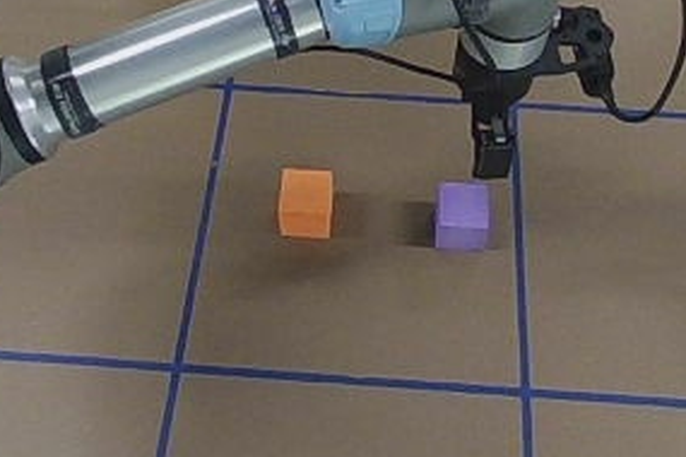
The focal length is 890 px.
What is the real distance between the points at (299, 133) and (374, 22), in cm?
57.4
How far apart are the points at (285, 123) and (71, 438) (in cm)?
47.4
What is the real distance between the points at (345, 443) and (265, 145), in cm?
40.5
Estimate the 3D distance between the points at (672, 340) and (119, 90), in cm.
70.4
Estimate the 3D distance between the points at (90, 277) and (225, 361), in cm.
20.1
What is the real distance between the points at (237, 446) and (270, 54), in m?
0.461
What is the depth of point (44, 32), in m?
1.311
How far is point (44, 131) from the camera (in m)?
0.739
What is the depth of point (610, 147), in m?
1.195
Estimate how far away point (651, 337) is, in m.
1.044
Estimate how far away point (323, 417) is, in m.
0.988
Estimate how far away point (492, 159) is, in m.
0.817
